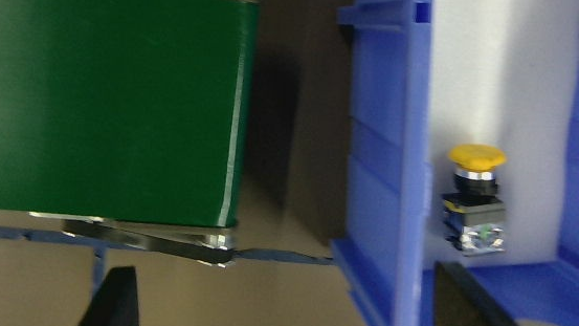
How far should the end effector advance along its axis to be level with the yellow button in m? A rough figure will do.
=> Roughly 0.21 metres ahead of the tips.
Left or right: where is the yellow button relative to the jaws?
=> I'd say right.
